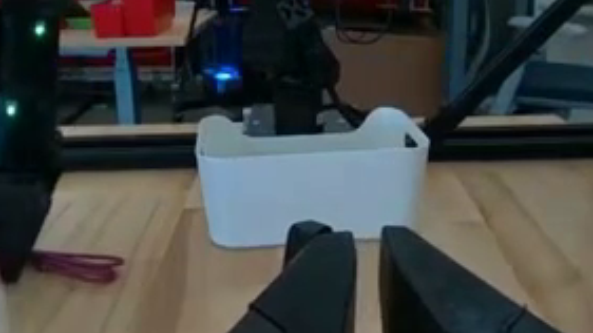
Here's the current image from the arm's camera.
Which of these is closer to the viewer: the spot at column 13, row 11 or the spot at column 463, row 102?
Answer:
The spot at column 13, row 11 is closer to the camera.
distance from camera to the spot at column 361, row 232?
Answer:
I'd estimate 57.7cm.
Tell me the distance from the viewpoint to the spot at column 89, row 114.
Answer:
It's about 349.7cm away.
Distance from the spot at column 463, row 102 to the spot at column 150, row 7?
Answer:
Close to 165.3cm.
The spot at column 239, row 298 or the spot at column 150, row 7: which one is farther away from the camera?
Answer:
The spot at column 150, row 7, it's more distant.
